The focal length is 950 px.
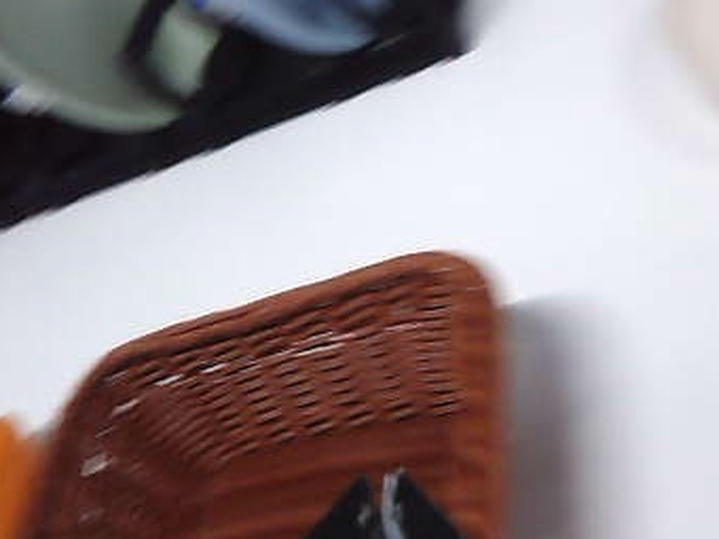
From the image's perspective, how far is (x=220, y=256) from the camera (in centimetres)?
54.0

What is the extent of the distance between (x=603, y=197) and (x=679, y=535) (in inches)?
6.58

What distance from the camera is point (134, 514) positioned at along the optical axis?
37.0cm

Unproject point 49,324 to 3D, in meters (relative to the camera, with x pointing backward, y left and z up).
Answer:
(-0.583, 0.188, -0.034)

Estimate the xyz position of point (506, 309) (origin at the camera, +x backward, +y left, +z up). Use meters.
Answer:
(-0.399, -0.062, -0.017)

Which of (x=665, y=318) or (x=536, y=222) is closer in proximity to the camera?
(x=665, y=318)

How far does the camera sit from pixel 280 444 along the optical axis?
393 mm

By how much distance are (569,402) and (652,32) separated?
0.220m

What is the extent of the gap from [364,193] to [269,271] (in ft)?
0.216

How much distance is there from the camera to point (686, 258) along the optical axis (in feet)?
1.210

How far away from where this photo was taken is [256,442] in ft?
1.292

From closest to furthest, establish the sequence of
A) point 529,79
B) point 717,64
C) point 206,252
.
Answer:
point 717,64 < point 529,79 < point 206,252

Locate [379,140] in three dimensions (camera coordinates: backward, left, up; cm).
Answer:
(-54.0, -1.1, 7.3)

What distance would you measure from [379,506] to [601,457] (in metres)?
0.229

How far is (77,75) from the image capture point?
0.611 metres

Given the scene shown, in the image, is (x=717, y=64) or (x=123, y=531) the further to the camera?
(x=717, y=64)

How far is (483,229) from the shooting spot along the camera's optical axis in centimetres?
44.3

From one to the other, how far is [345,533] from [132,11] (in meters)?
0.626

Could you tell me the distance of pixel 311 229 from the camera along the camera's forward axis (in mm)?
514

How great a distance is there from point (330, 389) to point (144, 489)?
8.5cm

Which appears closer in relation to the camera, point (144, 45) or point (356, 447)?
point (356, 447)

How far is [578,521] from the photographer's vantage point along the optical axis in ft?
1.038

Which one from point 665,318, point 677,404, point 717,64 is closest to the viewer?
point 677,404
